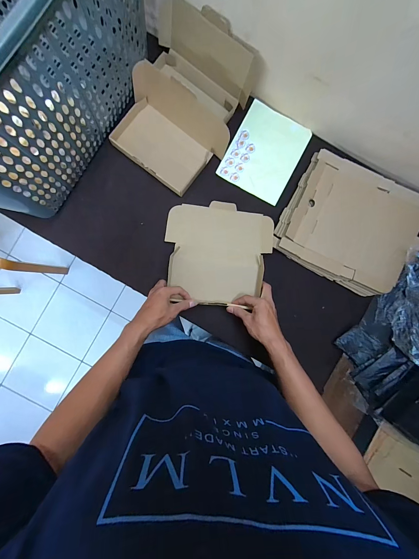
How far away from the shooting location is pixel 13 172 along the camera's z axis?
1.278 ft

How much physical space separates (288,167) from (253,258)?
24.2 cm

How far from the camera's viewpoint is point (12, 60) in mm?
291

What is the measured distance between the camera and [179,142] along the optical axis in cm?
59.8

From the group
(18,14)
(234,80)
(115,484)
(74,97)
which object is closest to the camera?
(115,484)

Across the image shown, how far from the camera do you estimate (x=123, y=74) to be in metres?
0.499

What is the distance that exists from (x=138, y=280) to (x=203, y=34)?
534 millimetres

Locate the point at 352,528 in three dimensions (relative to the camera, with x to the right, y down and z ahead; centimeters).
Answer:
(9.5, 16.5, 16.6)

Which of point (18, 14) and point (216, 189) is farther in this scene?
point (216, 189)

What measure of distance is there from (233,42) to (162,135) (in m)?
0.226

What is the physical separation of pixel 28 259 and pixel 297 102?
1.505 meters

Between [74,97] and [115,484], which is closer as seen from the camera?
[115,484]

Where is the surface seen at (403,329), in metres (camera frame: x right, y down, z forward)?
(0.393, 0.101, 0.507)

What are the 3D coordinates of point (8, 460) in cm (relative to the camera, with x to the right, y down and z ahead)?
(-18.9, 16.9, 23.5)

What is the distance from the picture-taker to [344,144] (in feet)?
2.009

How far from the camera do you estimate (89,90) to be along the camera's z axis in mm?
424

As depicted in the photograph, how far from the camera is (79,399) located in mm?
364

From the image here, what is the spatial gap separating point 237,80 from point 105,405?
68.7 cm

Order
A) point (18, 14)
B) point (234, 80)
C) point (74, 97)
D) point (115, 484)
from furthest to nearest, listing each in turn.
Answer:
point (234, 80)
point (74, 97)
point (18, 14)
point (115, 484)

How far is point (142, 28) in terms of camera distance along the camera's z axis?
0.487 metres

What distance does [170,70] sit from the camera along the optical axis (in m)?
0.609

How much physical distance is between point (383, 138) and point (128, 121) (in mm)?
581

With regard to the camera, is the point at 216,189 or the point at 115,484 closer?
the point at 115,484
